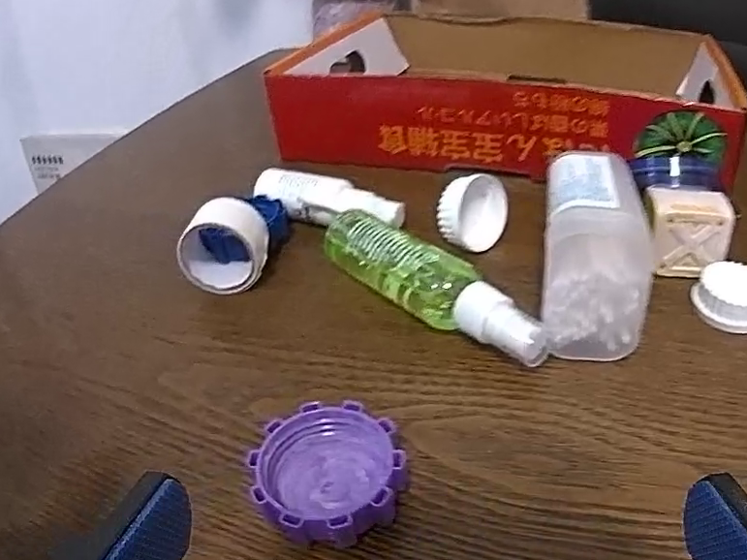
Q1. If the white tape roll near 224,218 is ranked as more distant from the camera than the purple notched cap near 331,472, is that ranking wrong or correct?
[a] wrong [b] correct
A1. b

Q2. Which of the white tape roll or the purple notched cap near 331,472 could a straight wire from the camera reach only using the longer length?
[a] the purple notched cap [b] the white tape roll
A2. b

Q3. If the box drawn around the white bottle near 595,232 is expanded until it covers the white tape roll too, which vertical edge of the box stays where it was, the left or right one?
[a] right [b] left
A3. a

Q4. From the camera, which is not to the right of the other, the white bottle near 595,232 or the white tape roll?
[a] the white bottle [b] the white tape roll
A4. b

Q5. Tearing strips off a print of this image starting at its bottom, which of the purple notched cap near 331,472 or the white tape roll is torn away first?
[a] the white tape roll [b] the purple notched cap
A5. b

